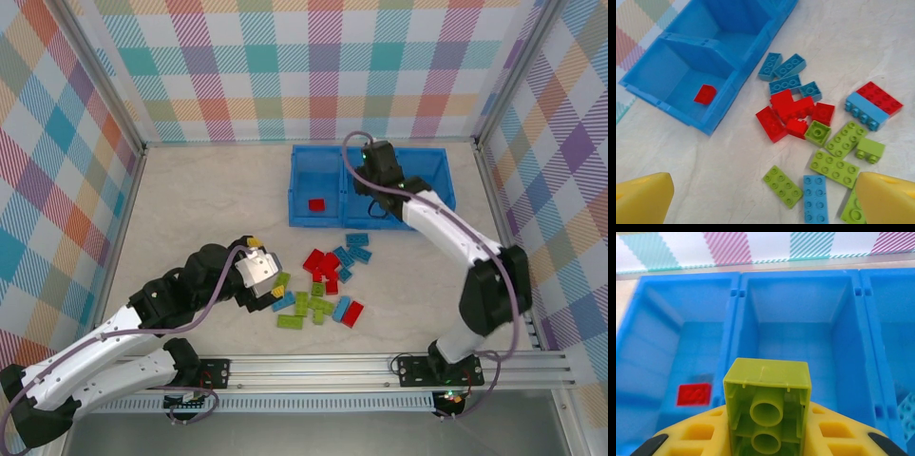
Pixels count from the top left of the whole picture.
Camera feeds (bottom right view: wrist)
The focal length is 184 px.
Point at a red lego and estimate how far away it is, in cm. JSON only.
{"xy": [694, 394], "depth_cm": 27.4}
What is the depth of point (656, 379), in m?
0.29
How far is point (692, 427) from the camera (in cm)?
6.7
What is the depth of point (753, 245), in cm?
38.5
